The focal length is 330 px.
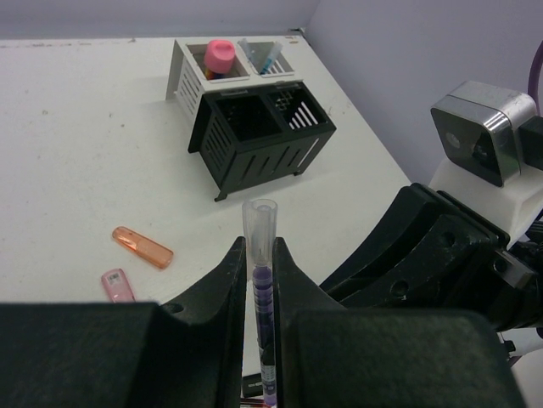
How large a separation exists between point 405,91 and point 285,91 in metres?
0.359

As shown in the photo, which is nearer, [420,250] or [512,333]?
[420,250]

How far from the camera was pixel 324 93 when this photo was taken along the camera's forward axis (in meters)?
0.793

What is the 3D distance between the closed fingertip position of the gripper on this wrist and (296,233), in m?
0.417

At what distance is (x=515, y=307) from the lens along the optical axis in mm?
171

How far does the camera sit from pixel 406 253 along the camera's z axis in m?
0.185

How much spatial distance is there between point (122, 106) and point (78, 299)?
0.324 meters

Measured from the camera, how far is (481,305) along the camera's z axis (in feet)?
0.533

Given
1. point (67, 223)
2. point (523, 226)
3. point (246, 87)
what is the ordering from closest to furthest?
point (523, 226)
point (67, 223)
point (246, 87)

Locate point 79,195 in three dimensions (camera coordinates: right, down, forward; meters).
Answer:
(-0.274, -0.015, 0.456)

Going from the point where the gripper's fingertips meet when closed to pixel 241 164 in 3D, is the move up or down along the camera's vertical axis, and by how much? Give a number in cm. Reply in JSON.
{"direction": "up", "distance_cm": 8.3}

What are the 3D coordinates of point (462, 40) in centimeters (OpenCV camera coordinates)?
(36.1, -32.2, 63.5)

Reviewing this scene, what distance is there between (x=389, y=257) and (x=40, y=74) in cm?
61.1

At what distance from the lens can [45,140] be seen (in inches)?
18.74

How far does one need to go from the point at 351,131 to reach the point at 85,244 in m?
0.582

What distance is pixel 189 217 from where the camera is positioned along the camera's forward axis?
0.503 meters

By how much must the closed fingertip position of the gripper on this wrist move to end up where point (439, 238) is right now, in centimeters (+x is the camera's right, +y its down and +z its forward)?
(8.6, -0.9, 0.9)

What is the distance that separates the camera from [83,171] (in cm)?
47.6

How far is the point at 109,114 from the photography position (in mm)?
538

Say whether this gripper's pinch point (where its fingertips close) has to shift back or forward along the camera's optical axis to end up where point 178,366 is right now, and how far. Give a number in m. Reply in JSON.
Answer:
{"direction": "back", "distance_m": 0.097}

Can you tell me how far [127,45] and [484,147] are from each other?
67.6 centimetres

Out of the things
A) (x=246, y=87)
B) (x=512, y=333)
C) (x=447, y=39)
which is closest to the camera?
(x=512, y=333)

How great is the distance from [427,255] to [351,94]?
2.571ft

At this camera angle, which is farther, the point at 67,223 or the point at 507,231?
the point at 67,223

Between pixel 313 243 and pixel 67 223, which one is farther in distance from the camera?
pixel 313 243

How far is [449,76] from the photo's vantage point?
671mm

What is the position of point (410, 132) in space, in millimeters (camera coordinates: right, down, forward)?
(310, -173, 766)
